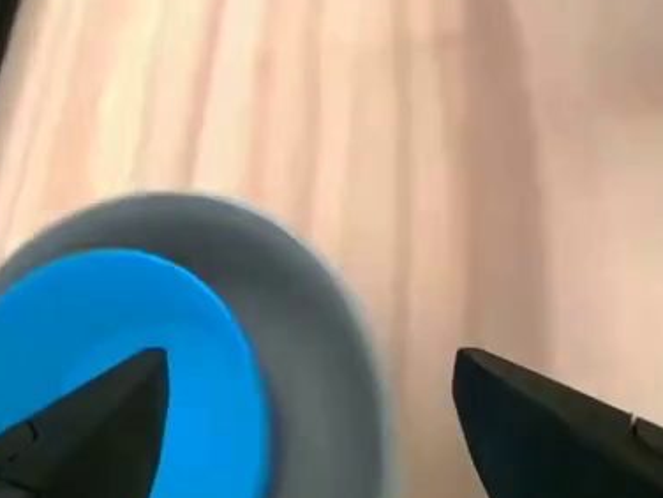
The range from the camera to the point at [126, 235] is 18.3 cm.
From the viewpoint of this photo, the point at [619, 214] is 20.2 cm away.
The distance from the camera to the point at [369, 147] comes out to 23.0 cm.
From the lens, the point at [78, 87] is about 27.5 cm away.
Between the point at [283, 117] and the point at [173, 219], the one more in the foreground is the point at [173, 219].
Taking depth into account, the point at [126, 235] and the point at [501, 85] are 15.0 cm apart.
